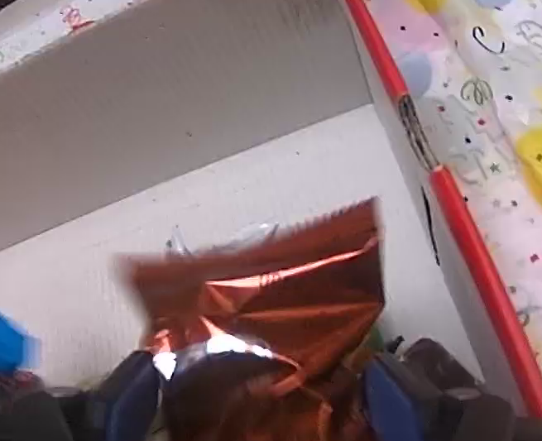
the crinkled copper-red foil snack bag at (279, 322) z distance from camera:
13.7 centimetres.
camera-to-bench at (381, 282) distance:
Not in this picture.
